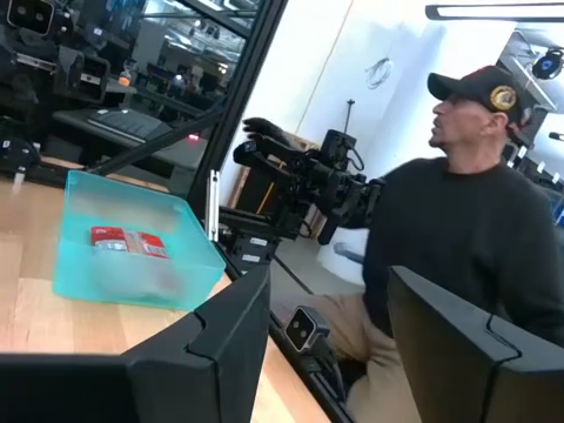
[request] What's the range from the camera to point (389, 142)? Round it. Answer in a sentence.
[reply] The camera's distance to point (389, 142) comes out to 3.4m.
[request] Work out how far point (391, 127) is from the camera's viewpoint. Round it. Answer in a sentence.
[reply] In camera coordinates, point (391, 127) has a depth of 3.4m.
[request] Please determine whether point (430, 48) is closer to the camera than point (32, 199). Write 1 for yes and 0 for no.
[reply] 0
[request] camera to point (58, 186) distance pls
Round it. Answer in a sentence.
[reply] The depth at point (58, 186) is 0.7m.
